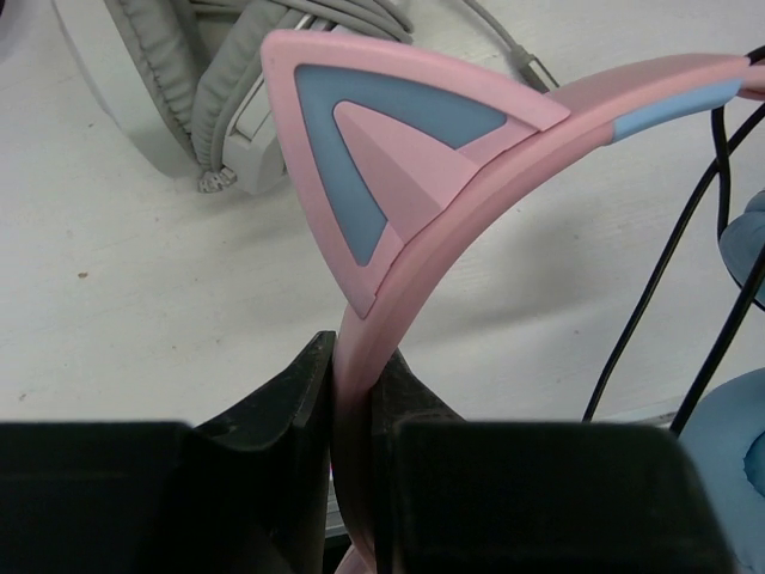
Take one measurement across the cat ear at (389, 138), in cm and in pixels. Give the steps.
Real size: about 3.9 cm
Endpoints: (284, 31), (451, 200)
Size in the image = sqrt((451 - 284)^2 + (200 - 31)^2) = 238 px
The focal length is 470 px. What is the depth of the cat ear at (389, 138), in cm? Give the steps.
Distance from the camera = focal length * real size / size in the image = 470 * 3.9 / 238 = 7.7 cm
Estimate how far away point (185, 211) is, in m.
0.309
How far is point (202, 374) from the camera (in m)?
0.345
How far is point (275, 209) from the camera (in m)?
0.306
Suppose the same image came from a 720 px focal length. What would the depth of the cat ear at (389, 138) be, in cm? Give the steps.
Distance from the camera = focal length * real size / size in the image = 720 * 3.9 / 238 = 11.8 cm
